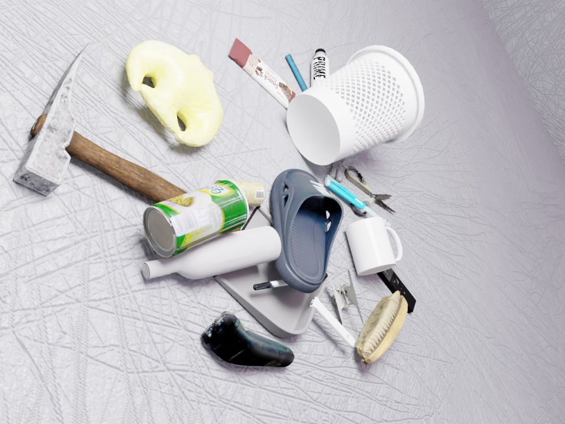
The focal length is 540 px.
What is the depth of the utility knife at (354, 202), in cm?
106.5
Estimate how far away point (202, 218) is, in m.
0.650
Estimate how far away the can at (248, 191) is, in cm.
82.0
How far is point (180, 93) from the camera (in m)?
0.758
